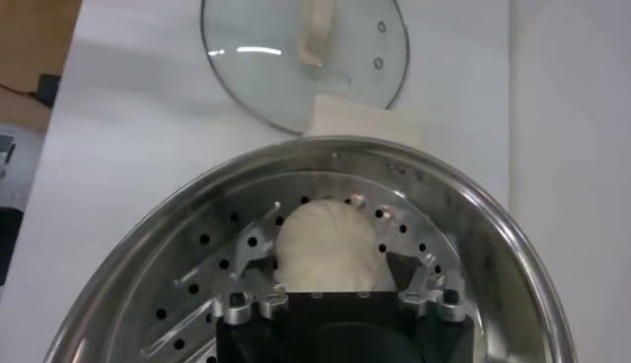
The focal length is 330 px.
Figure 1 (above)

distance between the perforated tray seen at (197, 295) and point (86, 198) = 21.7 cm.
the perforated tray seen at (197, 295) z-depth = 22.3 cm.
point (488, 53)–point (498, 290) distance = 41.6 cm.
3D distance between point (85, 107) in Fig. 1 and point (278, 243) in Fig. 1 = 28.9 cm.
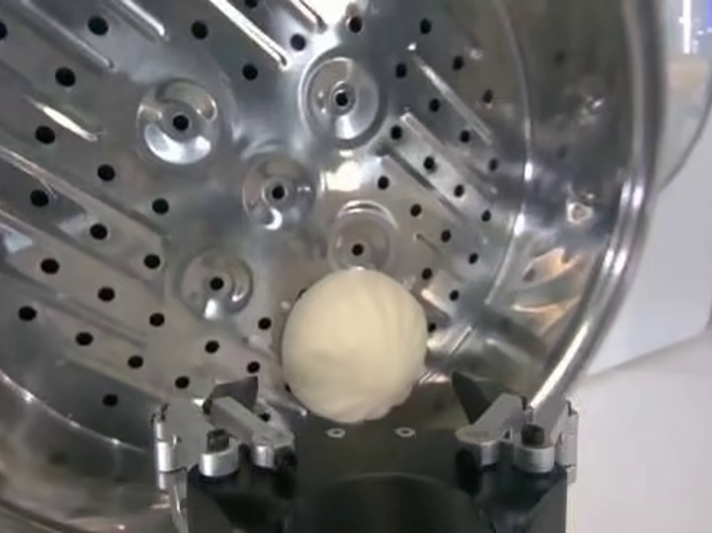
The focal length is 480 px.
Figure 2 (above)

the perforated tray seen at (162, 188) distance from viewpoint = 20.0 cm.
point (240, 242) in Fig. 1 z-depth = 23.5 cm.
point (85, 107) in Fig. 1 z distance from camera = 36.1 cm.
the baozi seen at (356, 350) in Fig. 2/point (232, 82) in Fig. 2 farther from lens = The baozi seen at (356, 350) in Fig. 2.
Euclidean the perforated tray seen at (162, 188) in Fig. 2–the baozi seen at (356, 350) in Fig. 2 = 11.7 cm.
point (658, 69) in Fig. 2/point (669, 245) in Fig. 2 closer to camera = Point (658, 69) in Fig. 2.
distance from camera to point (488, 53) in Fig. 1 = 50.8 cm.
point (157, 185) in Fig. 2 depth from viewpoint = 19.9 cm.
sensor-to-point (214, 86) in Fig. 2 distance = 19.7 cm.
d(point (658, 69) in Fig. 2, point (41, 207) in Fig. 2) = 25.3 cm.
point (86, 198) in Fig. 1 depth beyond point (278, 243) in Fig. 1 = 9.7 cm.
